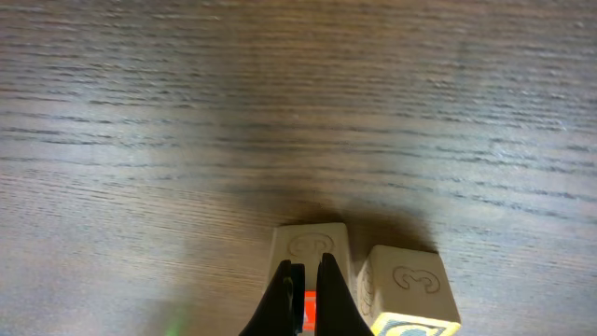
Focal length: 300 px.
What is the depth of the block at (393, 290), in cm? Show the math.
Real size ≈ 3.7 cm
Edges: (357, 290), (451, 290)
Apparent size = 451 − 357 = 94 px
Distance = focal length × real size / apparent size = 300 × 3.7 / 94 = 11.8 cm
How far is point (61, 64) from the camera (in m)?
0.092
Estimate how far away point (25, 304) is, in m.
0.211
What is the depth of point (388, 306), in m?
0.108
